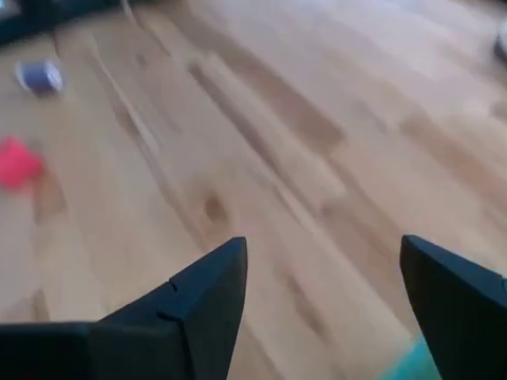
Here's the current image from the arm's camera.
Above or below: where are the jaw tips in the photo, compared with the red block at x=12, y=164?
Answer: below
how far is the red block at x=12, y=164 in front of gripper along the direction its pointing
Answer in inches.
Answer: approx. 9.1 in
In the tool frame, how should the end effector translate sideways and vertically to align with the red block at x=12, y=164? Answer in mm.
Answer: left by 299 mm, down by 40 mm
